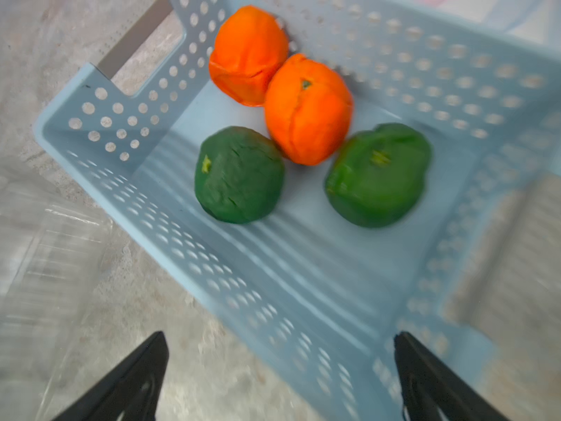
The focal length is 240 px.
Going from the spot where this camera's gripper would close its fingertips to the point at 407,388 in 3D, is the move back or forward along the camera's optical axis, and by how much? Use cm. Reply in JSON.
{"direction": "back", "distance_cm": 2.1}

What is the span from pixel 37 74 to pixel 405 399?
1.525ft

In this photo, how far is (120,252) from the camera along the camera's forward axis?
22.0 centimetres

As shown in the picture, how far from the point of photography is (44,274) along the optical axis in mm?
228

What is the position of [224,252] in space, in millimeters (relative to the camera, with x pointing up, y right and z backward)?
(-33, -46, -200)

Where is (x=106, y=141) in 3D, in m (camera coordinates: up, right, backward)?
(0.053, -0.142, -0.200)

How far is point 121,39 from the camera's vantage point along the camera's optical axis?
173 millimetres

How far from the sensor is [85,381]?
0.195m

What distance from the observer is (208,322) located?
190mm

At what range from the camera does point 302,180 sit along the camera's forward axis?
0.204m

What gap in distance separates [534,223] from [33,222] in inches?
17.33

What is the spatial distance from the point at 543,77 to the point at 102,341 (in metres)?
0.345

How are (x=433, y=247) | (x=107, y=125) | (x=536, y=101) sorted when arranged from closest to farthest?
(x=536, y=101), (x=433, y=247), (x=107, y=125)

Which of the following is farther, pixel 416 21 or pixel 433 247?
pixel 433 247

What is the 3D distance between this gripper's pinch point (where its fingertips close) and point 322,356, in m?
0.066

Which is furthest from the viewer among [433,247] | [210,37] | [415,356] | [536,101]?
[210,37]

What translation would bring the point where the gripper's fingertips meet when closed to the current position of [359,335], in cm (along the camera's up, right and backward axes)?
(-3.2, 5.1, -7.0)

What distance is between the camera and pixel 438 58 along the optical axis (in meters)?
0.145

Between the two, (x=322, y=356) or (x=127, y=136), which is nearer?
(x=322, y=356)

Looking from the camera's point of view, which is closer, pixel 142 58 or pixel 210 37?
pixel 210 37

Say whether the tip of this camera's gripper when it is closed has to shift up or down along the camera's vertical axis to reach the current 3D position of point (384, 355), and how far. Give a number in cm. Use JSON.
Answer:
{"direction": "down", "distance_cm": 4.0}

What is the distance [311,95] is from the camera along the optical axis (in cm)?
14.7

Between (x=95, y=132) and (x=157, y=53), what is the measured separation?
0.142 m

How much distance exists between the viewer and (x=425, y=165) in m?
0.150

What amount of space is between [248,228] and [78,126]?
0.142 meters

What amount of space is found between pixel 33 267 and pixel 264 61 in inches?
10.66

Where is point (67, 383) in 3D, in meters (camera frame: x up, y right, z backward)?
(-0.129, -0.170, -0.197)
